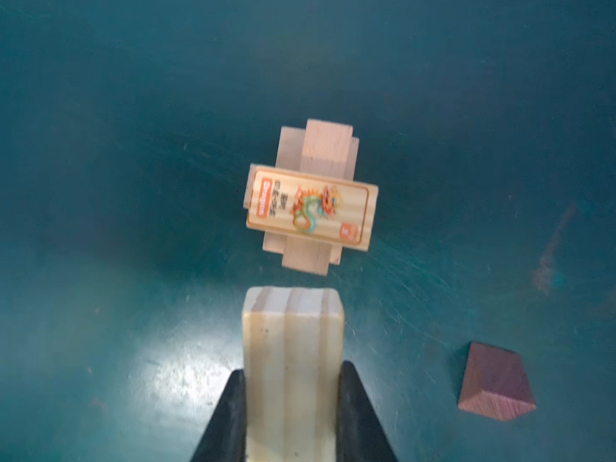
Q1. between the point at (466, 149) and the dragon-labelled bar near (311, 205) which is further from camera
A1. point at (466, 149)

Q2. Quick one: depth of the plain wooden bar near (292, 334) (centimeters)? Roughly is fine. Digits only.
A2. 8

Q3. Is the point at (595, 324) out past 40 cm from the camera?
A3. No

